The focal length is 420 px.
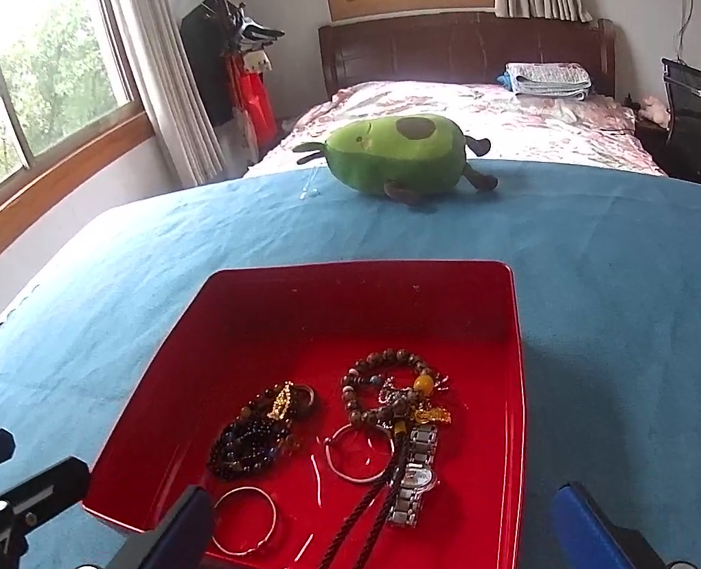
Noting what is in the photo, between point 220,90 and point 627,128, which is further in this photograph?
point 220,90

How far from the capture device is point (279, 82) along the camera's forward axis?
2620 millimetres

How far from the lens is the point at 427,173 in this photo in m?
0.506

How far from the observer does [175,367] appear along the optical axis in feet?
1.010

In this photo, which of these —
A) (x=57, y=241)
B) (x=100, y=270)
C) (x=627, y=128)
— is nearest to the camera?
(x=100, y=270)

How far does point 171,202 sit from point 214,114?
1.656 m

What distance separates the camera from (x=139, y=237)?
2.245 ft

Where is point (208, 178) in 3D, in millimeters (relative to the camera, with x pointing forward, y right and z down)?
(2102, -743, -577)

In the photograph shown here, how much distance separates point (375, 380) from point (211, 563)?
0.178m

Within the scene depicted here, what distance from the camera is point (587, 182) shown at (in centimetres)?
52.0

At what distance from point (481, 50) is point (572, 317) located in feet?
8.172

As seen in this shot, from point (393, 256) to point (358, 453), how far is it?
0.755 ft

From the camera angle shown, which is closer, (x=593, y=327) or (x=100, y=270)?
(x=593, y=327)

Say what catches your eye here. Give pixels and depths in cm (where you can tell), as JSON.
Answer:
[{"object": "green avocado plush", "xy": [395, 155], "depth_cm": 50.8}, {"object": "gold pendant", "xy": [283, 403], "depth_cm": 29.3}, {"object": "dark cord", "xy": [374, 535]}, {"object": "metal watch", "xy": [418, 480], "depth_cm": 22.6}, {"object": "brown bead bracelet", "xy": [384, 373]}, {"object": "silver bangle", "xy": [246, 520]}]

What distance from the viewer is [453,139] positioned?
0.512m

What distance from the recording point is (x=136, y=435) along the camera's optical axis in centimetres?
25.7

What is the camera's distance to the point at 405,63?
2420mm

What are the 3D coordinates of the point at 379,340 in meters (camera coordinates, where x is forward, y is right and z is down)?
(0.350, 0.024, 0.046)
